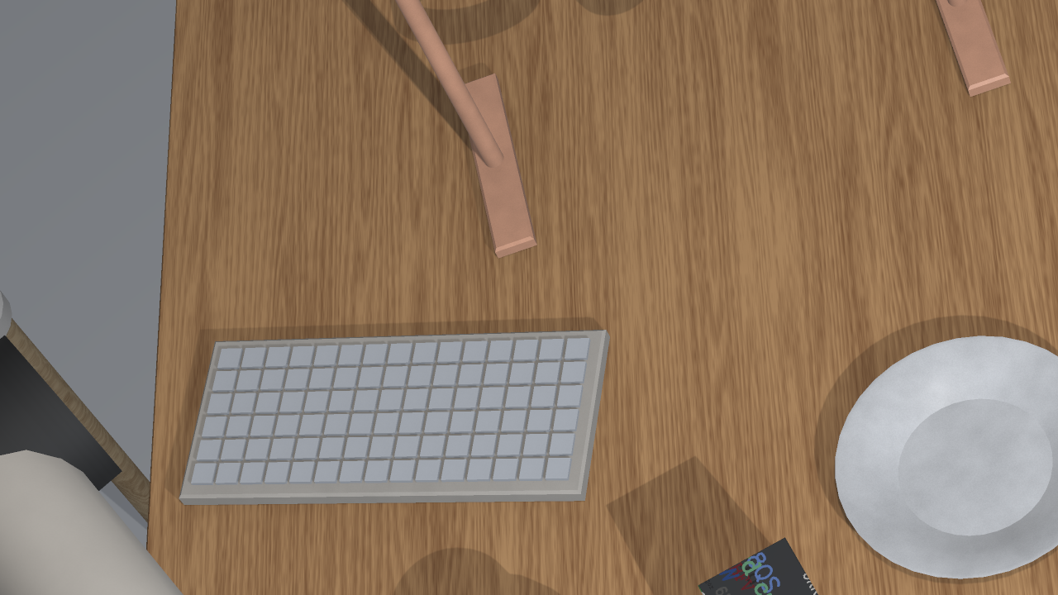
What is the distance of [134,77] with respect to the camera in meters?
3.393

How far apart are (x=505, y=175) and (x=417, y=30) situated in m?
0.170

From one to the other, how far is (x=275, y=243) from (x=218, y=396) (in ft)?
0.468

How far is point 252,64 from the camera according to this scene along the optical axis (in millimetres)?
2340

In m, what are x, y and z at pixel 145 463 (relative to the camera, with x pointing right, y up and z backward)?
(-0.398, -0.172, -3.100)

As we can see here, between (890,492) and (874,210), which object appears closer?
(890,492)

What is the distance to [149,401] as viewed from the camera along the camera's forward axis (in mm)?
3141

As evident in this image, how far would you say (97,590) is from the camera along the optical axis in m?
1.514

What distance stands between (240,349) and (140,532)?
3.028 ft

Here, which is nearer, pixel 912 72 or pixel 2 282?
pixel 912 72

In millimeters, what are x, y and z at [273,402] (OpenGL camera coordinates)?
(-183, -75, -2140)

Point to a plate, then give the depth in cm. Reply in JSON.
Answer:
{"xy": [956, 458], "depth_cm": 196.4}

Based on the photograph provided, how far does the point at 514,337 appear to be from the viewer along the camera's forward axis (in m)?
2.110

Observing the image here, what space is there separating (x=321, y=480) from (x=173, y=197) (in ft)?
1.030

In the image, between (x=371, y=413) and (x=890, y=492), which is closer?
(x=890, y=492)

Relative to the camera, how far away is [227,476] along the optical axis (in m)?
2.117

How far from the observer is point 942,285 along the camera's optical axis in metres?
2.043

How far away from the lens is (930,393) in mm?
1990
